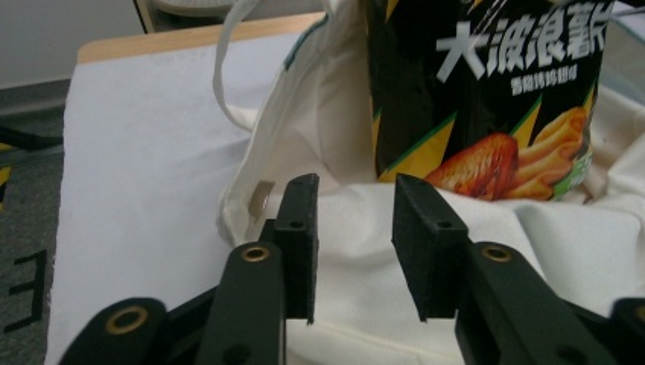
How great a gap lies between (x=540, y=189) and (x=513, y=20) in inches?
3.67

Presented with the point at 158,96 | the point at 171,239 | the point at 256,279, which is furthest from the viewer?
the point at 158,96

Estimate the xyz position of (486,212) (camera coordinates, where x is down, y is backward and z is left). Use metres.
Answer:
(0.016, -0.174, -0.086)

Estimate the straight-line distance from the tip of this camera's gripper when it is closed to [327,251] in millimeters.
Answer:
75

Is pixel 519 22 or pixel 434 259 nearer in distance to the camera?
pixel 434 259

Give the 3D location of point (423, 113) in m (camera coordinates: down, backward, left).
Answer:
(-0.035, -0.166, -0.051)

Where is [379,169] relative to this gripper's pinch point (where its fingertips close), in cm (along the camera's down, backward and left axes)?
(-1.6, -8.9, -2.5)

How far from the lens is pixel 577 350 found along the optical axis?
0.04 m

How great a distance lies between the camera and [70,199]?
0.22m

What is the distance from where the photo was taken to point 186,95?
0.31 meters

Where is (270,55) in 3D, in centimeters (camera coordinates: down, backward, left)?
(-14.1, -36.6, 5.9)

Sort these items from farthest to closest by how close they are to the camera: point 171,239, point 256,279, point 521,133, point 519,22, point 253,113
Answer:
point 253,113, point 171,239, point 521,133, point 519,22, point 256,279

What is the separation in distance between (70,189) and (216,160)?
0.10 m

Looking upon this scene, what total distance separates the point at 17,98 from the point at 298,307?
1.57m

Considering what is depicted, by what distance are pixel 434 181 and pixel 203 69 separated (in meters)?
0.27

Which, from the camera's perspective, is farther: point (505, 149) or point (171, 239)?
point (171, 239)

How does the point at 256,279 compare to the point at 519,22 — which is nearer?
the point at 256,279

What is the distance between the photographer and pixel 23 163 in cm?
104.7

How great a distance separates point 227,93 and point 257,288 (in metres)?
0.28

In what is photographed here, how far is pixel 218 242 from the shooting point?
20.7 centimetres

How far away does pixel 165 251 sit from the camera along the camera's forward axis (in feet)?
0.66

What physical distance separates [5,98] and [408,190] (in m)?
1.58

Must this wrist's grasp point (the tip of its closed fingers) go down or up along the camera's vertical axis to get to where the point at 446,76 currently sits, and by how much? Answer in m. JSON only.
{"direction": "up", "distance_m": 0.057}

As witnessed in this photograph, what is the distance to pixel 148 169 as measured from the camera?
9.63 inches

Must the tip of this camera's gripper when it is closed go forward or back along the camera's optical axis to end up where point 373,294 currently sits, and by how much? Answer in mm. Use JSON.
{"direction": "forward", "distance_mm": 58}

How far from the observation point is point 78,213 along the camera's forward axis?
216mm

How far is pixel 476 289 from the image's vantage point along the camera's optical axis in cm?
6.4
